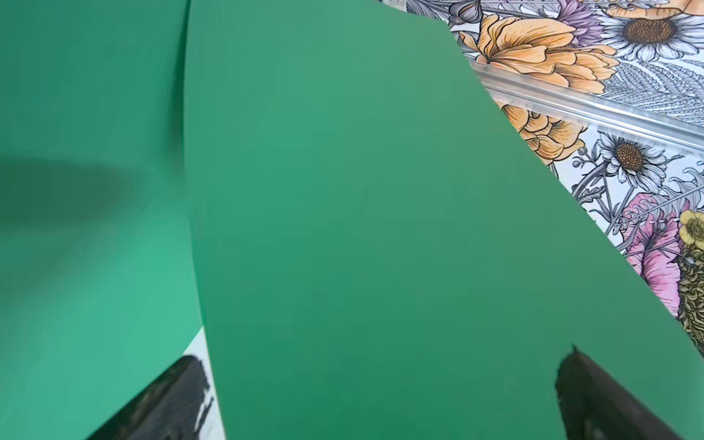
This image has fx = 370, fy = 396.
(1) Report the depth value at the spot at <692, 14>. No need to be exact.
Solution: Maybe 13 in.
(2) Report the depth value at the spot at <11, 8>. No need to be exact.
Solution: Maybe 3 in.
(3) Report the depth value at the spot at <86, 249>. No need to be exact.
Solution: Maybe 4 in.
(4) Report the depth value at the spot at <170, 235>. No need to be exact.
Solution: Maybe 6 in.
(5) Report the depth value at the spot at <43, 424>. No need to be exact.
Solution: Maybe 5 in.
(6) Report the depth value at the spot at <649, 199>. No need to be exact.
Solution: Maybe 23 in.
